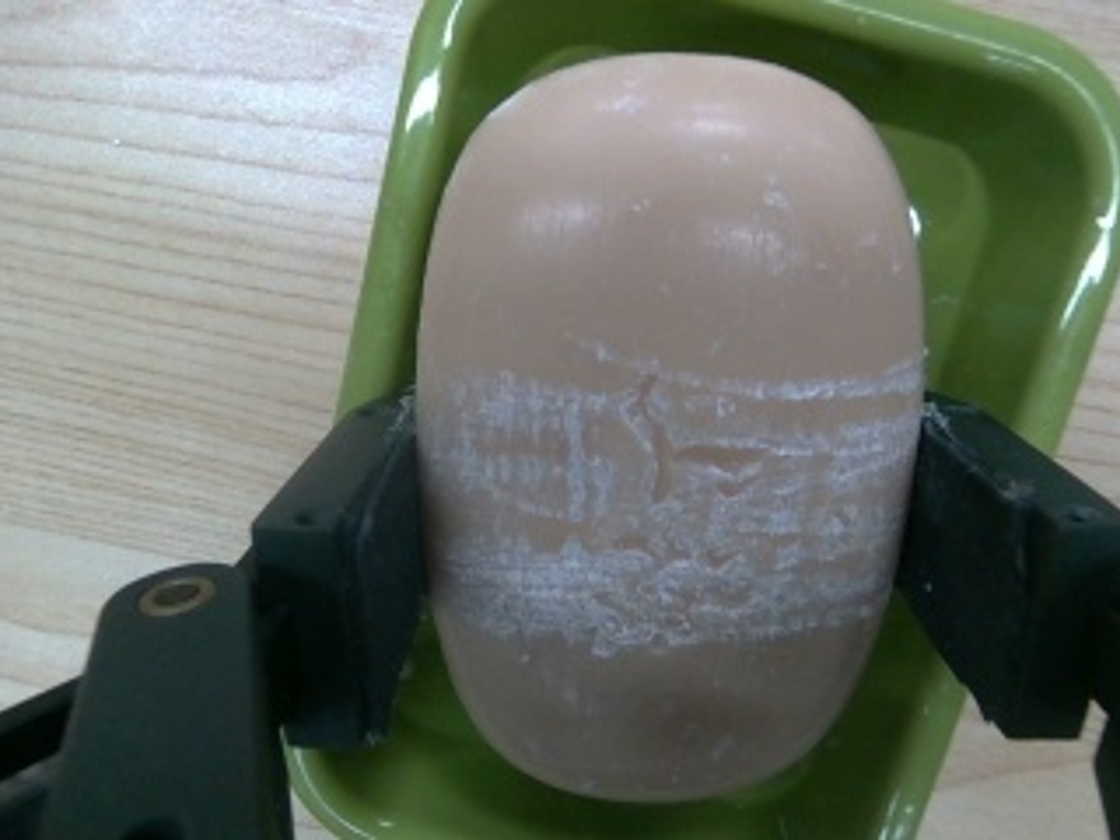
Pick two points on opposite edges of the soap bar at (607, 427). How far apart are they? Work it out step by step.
Actual size ≈ 5.3 cm
Edges: (421, 427), (915, 427)
Apparent size = 915 − 421 = 494 px
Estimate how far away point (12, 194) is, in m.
0.126
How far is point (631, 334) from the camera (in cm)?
7.2
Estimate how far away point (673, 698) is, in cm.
8.3
